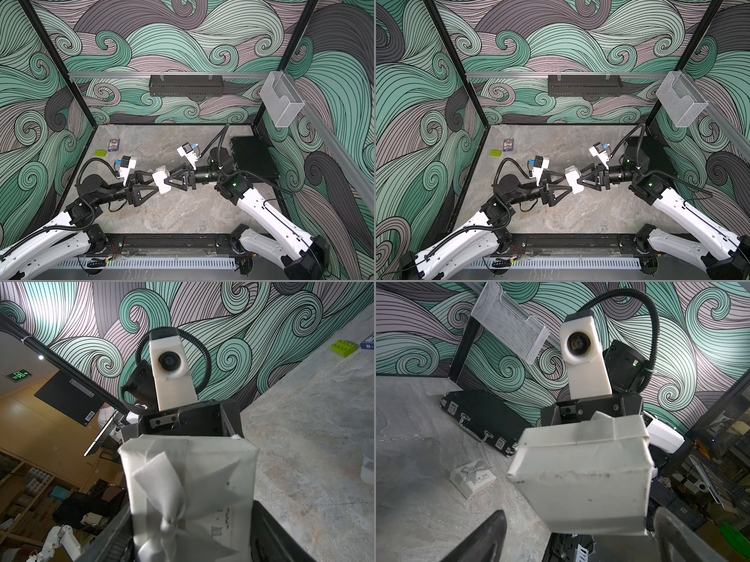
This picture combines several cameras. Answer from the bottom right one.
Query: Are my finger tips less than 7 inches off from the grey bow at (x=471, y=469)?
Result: Nope
